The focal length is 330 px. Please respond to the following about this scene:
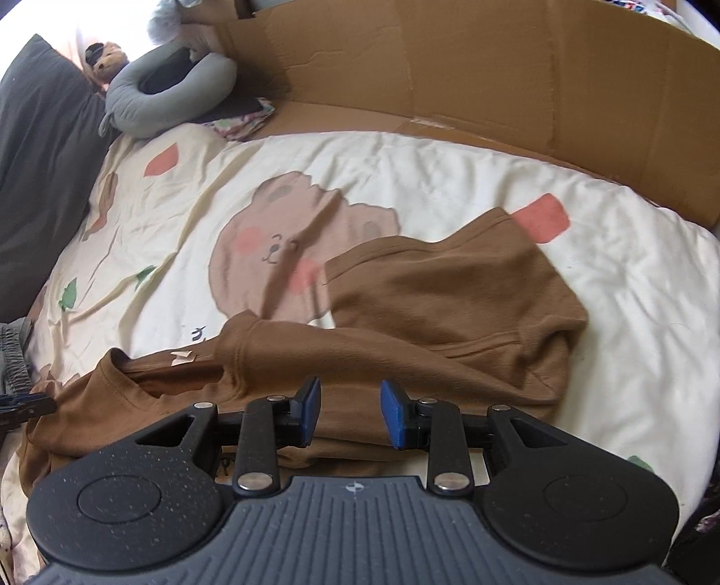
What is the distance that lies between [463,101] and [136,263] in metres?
0.468

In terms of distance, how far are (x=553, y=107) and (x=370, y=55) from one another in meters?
0.263

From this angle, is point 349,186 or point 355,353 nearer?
point 355,353

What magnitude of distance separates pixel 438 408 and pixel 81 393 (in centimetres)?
34.3

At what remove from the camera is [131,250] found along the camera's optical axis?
0.399 meters

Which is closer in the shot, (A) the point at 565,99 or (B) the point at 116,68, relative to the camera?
(A) the point at 565,99

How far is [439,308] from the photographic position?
0.734 ft

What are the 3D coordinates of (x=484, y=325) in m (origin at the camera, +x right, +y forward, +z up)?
(0.085, 0.213, -0.015)

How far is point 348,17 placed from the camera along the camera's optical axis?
0.342 metres

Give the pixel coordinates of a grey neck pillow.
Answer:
(171,90)

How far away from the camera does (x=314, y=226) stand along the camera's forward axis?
31.4 centimetres

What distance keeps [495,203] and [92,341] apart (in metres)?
0.492

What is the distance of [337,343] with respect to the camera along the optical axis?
184 millimetres

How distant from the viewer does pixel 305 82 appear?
1.672 feet

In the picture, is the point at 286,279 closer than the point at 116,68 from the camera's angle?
Yes

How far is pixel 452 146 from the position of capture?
1.116ft

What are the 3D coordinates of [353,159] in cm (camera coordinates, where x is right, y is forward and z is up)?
(-0.3, 36.2, 16.3)

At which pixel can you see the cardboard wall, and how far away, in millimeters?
(494, 73), 287 millimeters

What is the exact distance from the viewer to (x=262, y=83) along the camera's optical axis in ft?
1.844
